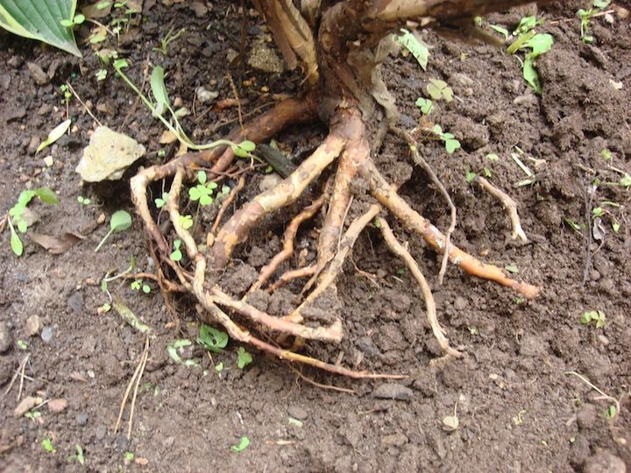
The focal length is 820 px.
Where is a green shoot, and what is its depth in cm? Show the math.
Pixel: (20, 215)
Edge pixels: (10, 246), (41, 187)
Size in the image = √((41 - 10)² + (246 - 187)²) = 67 px
True size ≈ 5.7 cm
Depth = focal length × true size / size in the image = 820 × 5.7 / 67 = 69.8 cm
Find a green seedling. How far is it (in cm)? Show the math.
Pixel: (166, 107)
Edge pixels: (113, 65), (253, 156)
Size in the image = √((253 - 113)² + (156 - 65)²) = 167 px
True size ≈ 14.9 cm
Depth = focal length × true size / size in the image = 820 × 14.9 / 167 = 73.2 cm
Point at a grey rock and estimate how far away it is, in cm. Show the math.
Pixel: (108, 155)
Edge pixels: (77, 172), (135, 140)
Size in the image = √((135 - 77)² + (172 - 140)²) = 66 px
True size ≈ 5.8 cm
Depth = focal length × true size / size in the image = 820 × 5.8 / 66 = 72.1 cm
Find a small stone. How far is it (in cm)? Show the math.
Pixel: (393, 391)
Edge pixels: (373, 391), (413, 393)
Size in the image = √((413 - 373)² + (393 - 391)²) = 40 px
True size ≈ 3.3 cm
Depth = focal length × true size / size in the image = 820 × 3.3 / 40 = 67.7 cm
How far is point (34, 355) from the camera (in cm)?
67.6
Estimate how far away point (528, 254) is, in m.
0.728
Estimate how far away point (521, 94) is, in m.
0.791
